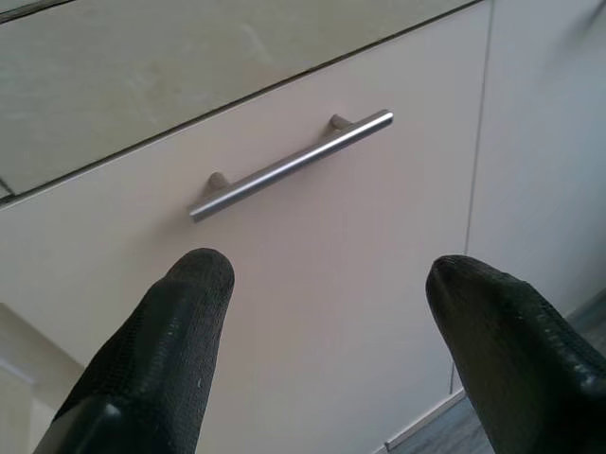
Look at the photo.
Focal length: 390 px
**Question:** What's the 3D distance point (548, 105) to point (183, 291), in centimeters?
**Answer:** About 42.1 centimeters, straight-line.

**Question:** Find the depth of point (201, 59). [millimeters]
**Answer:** Roughly 192 millimeters from the viewpoint.

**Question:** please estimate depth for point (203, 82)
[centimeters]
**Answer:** Roughly 19.9 centimeters from the viewpoint.

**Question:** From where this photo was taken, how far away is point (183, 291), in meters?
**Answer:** That's 0.074 meters.

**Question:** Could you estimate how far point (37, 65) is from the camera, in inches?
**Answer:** Looks like 6.4 inches.

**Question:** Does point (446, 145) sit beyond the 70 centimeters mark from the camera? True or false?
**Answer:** false

